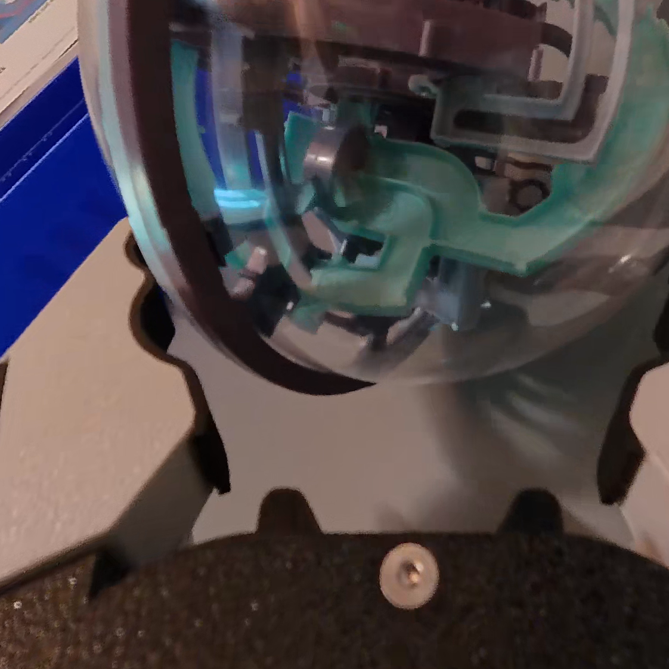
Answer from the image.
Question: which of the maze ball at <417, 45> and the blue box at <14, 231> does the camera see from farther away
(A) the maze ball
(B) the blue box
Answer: (B) the blue box

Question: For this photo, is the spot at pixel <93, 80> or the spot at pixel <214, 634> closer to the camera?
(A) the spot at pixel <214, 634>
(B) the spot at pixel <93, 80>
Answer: (A) the spot at pixel <214, 634>

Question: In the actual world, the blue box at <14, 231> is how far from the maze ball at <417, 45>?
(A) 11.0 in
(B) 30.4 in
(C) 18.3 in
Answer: (A) 11.0 in

